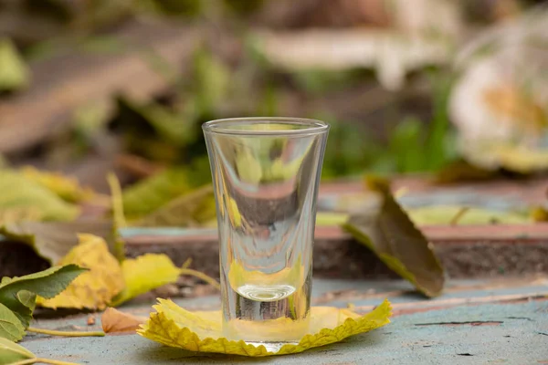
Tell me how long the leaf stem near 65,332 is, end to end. ~2.8 cm.
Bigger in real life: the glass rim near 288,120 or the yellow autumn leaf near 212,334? The yellow autumn leaf.
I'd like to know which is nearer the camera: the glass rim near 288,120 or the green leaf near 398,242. The glass rim.
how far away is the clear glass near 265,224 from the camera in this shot ~34.5 cm.
